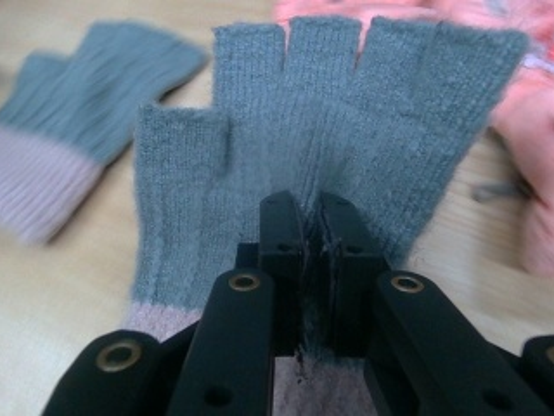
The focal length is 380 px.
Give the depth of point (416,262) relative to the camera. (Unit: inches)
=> 6.8 in
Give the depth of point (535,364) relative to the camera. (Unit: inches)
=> 2.1 in
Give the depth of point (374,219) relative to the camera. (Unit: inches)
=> 4.4 in
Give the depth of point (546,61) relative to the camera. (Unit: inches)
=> 6.8 in
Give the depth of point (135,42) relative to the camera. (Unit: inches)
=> 9.5 in
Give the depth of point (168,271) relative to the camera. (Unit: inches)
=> 5.7 in
